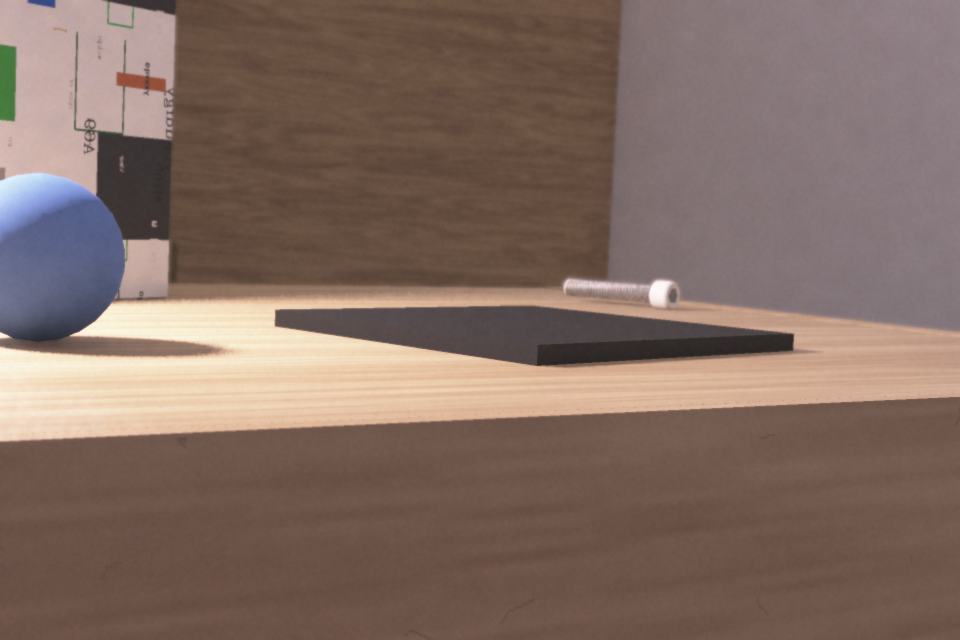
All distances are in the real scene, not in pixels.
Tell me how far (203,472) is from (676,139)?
4.098 meters

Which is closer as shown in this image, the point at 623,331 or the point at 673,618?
the point at 673,618

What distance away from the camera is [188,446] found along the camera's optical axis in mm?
168

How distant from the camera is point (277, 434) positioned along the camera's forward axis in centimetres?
17.4

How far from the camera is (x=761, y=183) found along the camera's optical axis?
12.818 ft

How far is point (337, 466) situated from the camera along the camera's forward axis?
7.04 inches

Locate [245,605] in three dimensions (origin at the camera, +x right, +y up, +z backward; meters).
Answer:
(-0.029, -0.035, -0.174)

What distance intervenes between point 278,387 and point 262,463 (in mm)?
41

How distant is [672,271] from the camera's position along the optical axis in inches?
165.33

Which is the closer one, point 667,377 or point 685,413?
point 685,413

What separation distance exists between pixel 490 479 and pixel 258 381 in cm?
4.7

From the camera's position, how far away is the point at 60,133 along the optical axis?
35.9 centimetres

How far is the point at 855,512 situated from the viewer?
0.757 ft

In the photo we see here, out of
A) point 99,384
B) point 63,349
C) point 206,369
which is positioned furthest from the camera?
point 63,349

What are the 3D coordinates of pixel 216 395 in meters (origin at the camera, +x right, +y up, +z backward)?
(-0.038, -0.011, -0.201)

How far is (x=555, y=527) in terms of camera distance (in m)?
0.198
